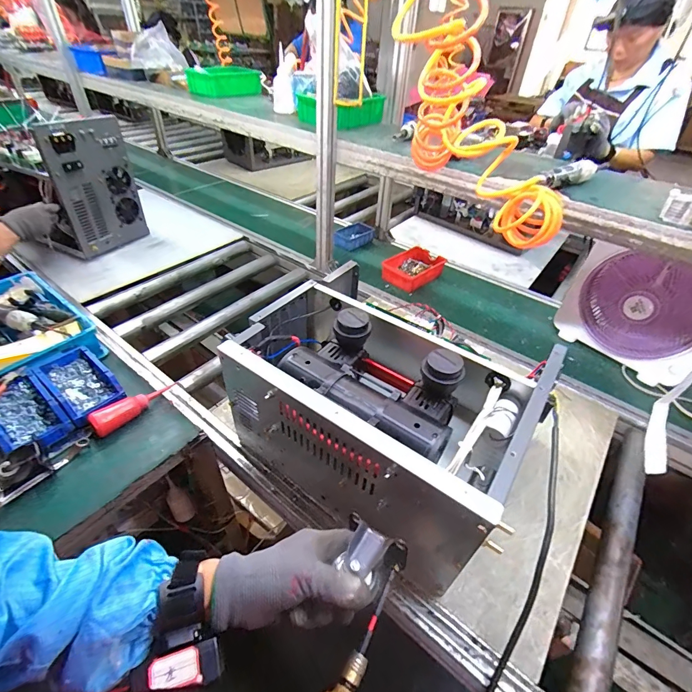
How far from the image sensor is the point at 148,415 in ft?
2.545

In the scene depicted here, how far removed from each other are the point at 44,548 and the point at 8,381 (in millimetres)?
571

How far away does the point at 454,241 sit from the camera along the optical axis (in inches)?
58.93

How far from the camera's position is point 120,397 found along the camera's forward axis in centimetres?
76.3

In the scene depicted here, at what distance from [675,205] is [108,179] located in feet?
4.689

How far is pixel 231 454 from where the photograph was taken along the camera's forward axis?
2.449ft

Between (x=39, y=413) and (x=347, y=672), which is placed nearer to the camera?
(x=347, y=672)

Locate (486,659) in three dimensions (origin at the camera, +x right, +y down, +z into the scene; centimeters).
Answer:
(19.9, 44.5, 53.0)

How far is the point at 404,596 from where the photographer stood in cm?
57.4

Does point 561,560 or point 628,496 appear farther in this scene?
point 628,496

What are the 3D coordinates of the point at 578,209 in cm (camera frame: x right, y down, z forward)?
(46.7, -27.5, 75.1)

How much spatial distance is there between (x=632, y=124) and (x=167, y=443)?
1.814 m

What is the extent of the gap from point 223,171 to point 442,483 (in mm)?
1986

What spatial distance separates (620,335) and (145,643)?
3.701ft

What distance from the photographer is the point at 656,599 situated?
1.310 meters

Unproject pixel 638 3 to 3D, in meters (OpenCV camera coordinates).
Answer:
(0.900, -1.054, 1.151)

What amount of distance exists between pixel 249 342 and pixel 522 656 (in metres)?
0.608

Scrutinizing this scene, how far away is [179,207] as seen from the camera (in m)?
1.537

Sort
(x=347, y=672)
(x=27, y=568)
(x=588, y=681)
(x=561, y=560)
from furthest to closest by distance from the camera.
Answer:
(x=561, y=560) → (x=588, y=681) → (x=347, y=672) → (x=27, y=568)

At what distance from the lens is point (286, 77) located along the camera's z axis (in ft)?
3.874

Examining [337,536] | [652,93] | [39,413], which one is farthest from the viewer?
[652,93]

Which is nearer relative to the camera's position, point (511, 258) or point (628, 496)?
point (628, 496)

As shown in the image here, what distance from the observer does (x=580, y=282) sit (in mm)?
1002
